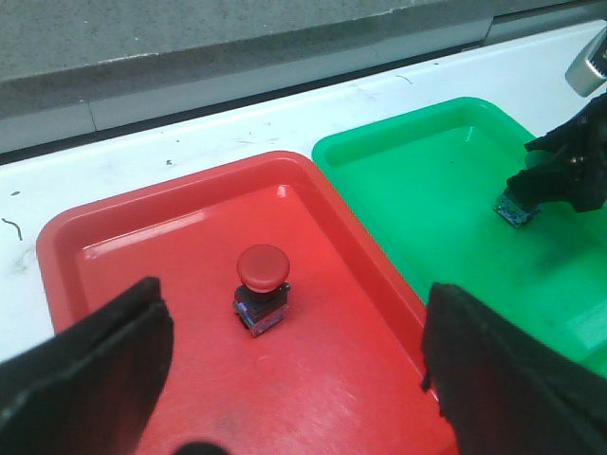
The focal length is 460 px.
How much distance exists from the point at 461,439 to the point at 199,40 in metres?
0.477

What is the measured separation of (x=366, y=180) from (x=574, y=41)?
531mm

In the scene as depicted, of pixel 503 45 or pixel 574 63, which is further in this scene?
pixel 503 45

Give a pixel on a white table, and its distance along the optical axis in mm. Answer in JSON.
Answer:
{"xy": [191, 142], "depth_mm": 527}

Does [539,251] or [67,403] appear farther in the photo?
[539,251]

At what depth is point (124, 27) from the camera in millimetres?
493

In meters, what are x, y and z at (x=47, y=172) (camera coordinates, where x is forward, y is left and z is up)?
(0.475, 0.259, 0.034)

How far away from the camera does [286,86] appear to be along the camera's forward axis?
604mm

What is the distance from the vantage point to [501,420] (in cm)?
8.2

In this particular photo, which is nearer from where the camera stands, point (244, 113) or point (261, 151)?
point (261, 151)

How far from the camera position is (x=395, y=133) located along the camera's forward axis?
0.542 metres

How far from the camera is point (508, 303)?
0.421 m

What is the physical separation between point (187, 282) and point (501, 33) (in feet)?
2.120

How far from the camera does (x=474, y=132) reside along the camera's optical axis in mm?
587

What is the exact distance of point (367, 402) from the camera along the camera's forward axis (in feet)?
1.143

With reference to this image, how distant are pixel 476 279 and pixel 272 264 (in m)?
0.212

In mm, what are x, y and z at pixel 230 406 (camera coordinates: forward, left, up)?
(338, 53, -144)

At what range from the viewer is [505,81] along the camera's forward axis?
67.8 cm
